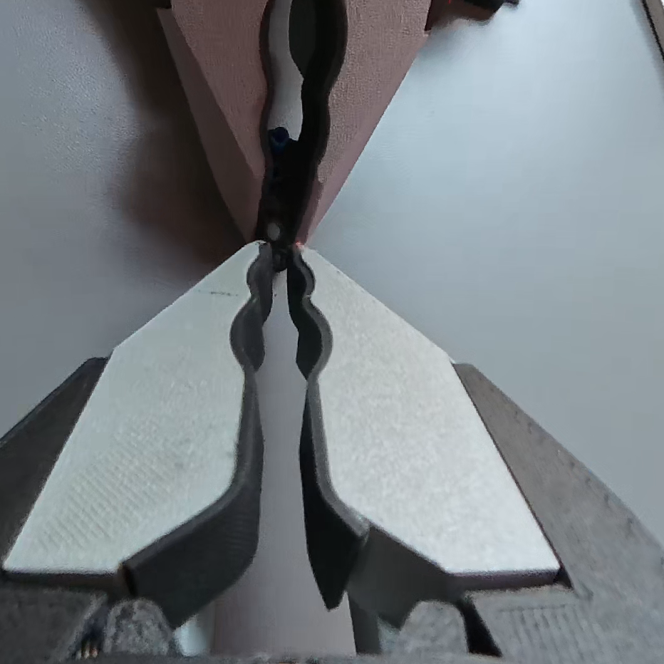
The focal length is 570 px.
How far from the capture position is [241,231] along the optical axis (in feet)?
0.55

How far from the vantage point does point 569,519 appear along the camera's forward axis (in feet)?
0.24

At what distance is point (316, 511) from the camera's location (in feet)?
0.26

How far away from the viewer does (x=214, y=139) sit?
0.456ft

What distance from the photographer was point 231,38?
0.12 m

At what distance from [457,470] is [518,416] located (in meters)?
0.02

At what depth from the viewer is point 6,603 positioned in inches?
2.35

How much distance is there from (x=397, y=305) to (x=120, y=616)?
13.1cm

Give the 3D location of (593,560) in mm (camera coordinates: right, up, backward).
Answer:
(30, -26, -70)

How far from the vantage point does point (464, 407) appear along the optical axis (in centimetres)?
9.0

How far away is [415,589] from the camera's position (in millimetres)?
68

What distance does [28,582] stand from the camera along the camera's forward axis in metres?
0.06

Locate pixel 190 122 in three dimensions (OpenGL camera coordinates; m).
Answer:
(-0.044, 0.064, -0.169)

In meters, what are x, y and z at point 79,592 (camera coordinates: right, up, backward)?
(-0.028, -0.029, -0.062)
